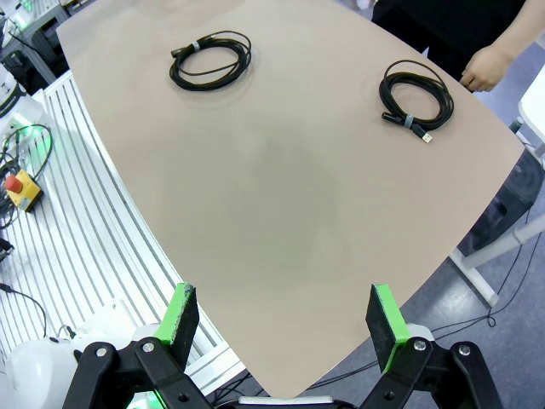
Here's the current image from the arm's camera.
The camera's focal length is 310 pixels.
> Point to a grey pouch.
I can't see the grey pouch here.
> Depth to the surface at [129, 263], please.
By my estimate, the surface at [129, 263] is 0.558 m from the camera.
